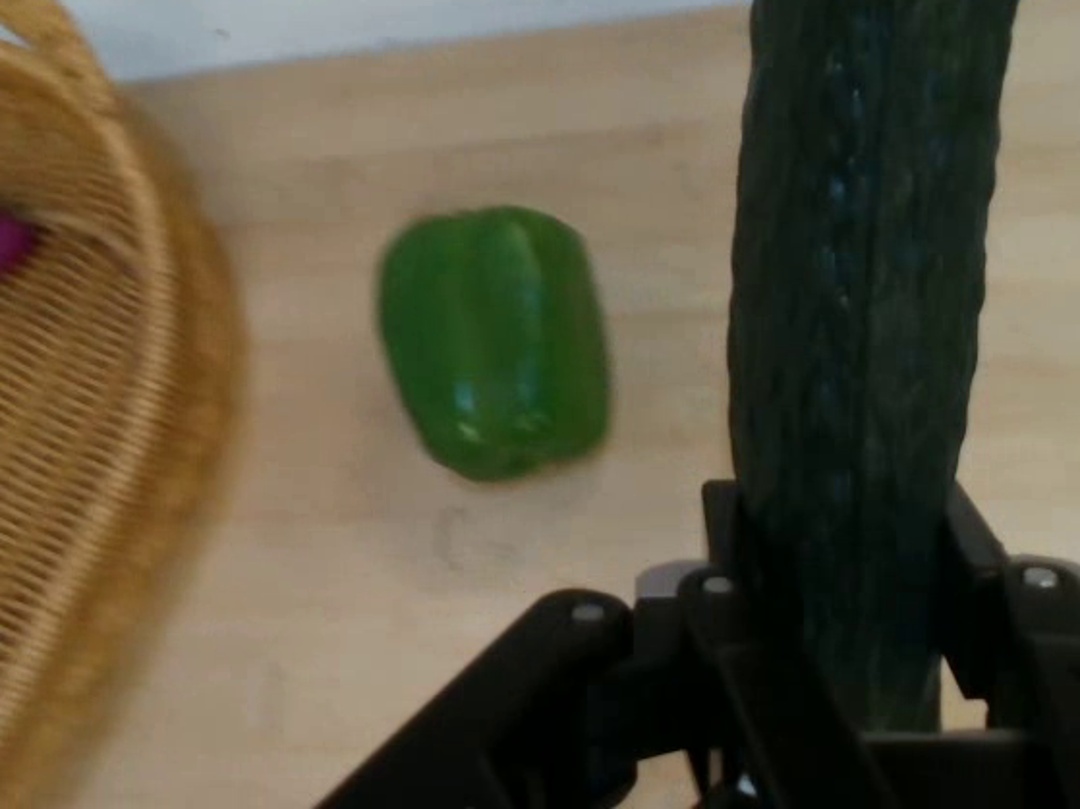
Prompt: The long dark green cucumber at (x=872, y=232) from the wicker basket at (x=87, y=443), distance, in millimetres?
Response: 380 millimetres.

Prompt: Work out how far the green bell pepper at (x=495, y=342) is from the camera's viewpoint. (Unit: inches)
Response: 14.3 inches.

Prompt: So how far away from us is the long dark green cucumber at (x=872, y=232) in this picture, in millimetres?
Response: 140 millimetres.

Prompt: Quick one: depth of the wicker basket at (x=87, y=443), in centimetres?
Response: 43.9 centimetres.

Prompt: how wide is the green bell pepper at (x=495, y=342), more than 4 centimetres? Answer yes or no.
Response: Yes.

